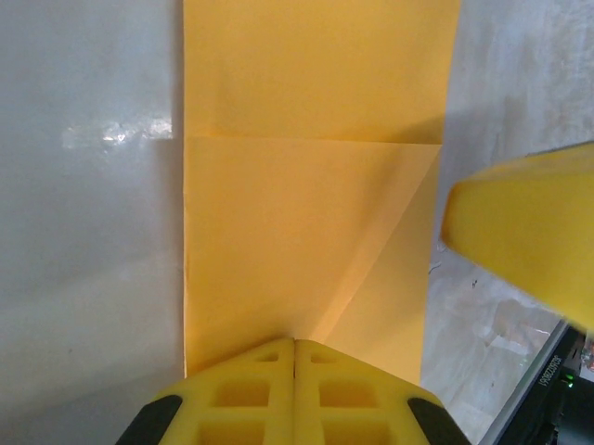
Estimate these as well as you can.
**Question:** At what distance from the camera does the surface at (410,145) appear?
a: 0.117 m
b: 0.081 m
**Answer:** a

**Question:** At what distance from the camera does the surface at (213,336) appear?
a: 0.079 m
b: 0.031 m
c: 0.019 m
d: 0.049 m
**Answer:** a

**Question:** At what distance from the camera does the surface at (165,348) appear?
a: 0.073 m
b: 0.127 m
**Answer:** a

**Question:** At what distance from the camera does the surface at (222,303) appear?
a: 0.463 m
b: 0.142 m
c: 0.257 m
d: 0.079 m
**Answer:** d

**Question:** At what distance from the camera does the surface at (557,431) appear?
a: 0.114 m
b: 0.283 m
c: 0.073 m
d: 0.180 m
**Answer:** b

**Question:** At what distance from the camera does the surface at (451,15) appear?
a: 0.121 m
b: 0.061 m
c: 0.031 m
**Answer:** a

**Question:** Tell me the distance from the viewpoint to the surface at (277,178).
a: 0.121 m
b: 0.058 m
c: 0.084 m
d: 0.175 m
**Answer:** c

